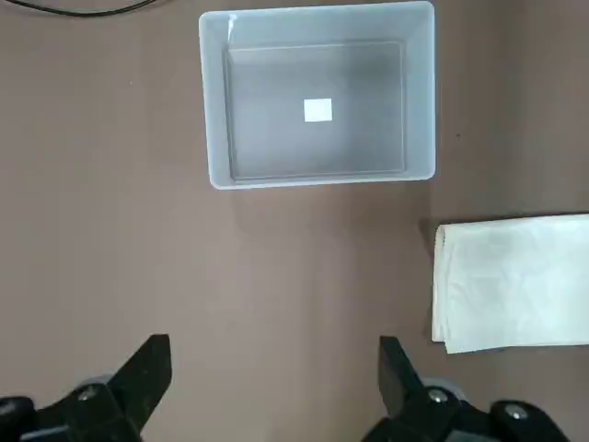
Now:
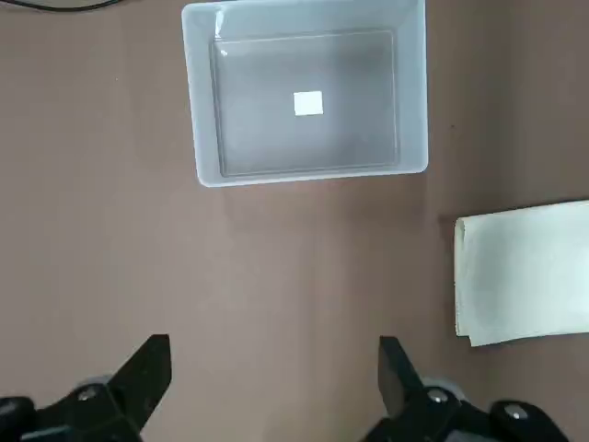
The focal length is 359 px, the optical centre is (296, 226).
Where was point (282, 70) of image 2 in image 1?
[293, 78]
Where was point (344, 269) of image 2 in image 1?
[350, 273]
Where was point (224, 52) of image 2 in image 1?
[236, 60]
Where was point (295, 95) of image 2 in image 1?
[306, 102]
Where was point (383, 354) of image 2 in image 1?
on the gripper
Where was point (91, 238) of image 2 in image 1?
[101, 237]
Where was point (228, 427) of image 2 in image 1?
[231, 429]
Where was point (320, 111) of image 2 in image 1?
[329, 118]
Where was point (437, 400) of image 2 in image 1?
on the gripper
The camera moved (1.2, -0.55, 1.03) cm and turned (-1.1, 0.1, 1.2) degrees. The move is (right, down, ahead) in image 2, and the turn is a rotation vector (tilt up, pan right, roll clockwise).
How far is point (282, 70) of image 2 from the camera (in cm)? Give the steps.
Same point in image 1: (293, 78)
Lens distortion: small
Without the rotation = (293, 78) rotated by (1.1, -0.1, -1.2) degrees = (289, 70)
Parallax in x = 289 - 282 = 7 px, too small to triangulate
Estimated depth ≈ 57.5 cm
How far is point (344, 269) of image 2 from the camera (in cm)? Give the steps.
Same point in image 1: (350, 273)
Lens distortion: small
Without the rotation = (350, 273) rotated by (1.1, -0.1, -1.2) degrees = (350, 265)
Parallax in x = 350 - 344 = 6 px, too small to triangulate
Estimated depth ≈ 61.8 cm
